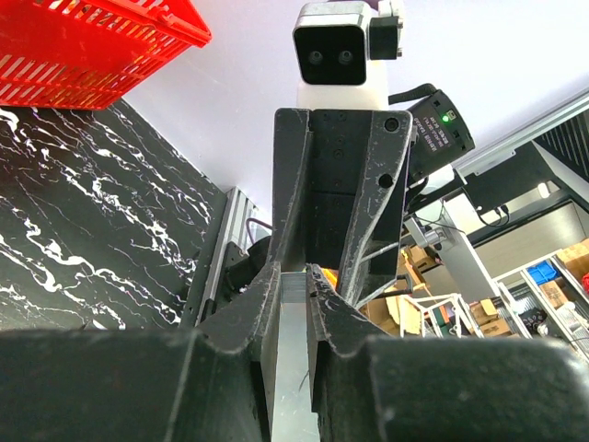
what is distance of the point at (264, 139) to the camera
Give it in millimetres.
854 millimetres
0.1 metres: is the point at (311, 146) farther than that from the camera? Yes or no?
Yes
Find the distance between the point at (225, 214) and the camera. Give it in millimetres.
831 millimetres
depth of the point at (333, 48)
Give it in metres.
0.207 metres
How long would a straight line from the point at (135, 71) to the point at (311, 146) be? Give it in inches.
18.7 inches
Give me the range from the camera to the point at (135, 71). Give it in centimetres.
56.1 centimetres
